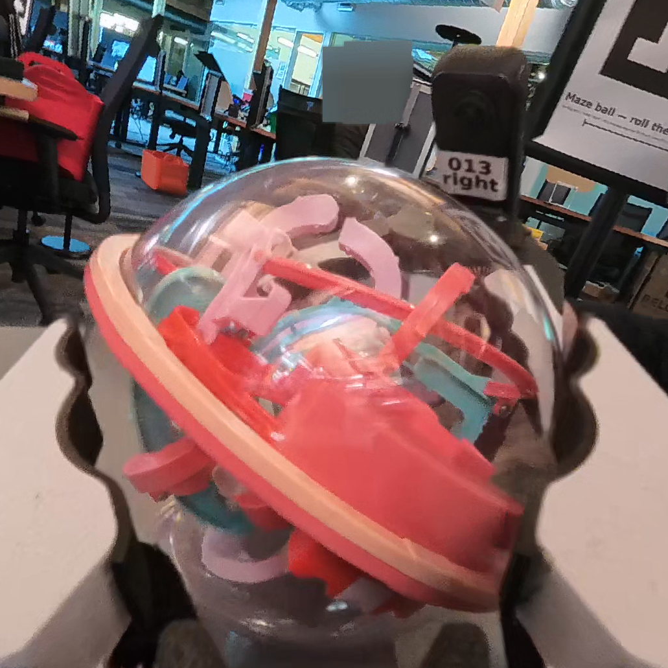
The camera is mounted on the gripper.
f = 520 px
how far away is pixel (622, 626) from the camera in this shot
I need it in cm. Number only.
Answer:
5.9
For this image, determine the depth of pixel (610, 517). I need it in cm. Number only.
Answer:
7.3
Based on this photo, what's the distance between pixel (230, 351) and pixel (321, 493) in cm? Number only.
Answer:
3.6
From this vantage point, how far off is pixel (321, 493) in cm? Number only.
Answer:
9.2
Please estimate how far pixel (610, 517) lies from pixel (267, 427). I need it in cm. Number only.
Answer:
5.8
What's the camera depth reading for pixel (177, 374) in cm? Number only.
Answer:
9.8
